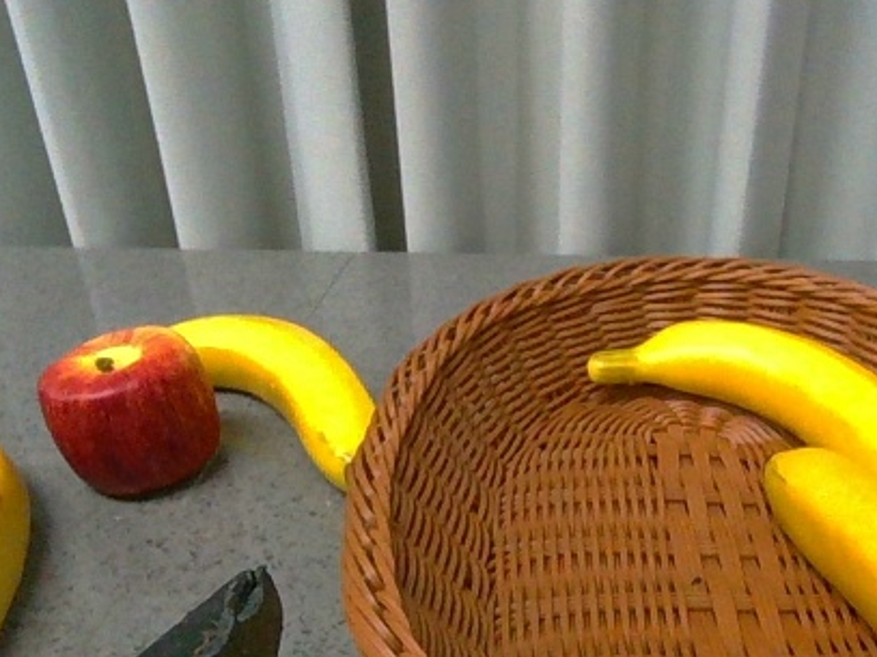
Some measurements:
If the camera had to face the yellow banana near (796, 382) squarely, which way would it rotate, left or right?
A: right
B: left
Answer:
A
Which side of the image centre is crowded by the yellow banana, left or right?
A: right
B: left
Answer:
A
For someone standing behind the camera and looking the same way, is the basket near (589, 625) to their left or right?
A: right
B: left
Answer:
A
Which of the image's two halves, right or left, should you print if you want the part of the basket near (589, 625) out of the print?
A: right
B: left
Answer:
B
